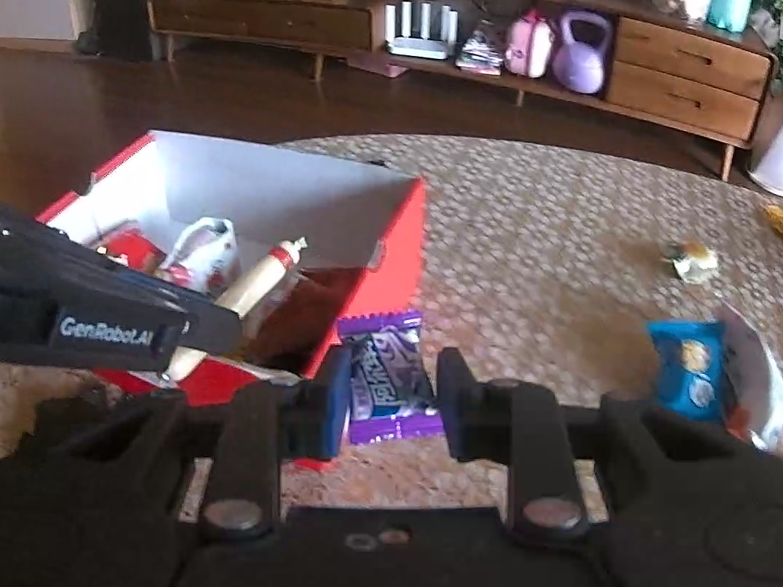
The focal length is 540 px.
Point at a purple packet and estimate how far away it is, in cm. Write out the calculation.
Position in the image: (393, 397)
Edges: (380, 313), (396, 438)
Size in pixels = sqrt((396 - 380)**2 + (438 - 313)**2) = 126 px
Actual size ~ 3.4 cm
Distance = focal length * actual size / size in pixels = 540 * 3.4 / 126 = 14.6 cm
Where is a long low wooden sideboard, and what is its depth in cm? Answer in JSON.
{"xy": [692, 78], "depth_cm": 146.4}
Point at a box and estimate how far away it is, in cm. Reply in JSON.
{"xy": [361, 213], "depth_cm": 46.1}
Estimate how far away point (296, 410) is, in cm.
9.6
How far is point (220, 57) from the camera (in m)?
2.37
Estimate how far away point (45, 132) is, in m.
1.88
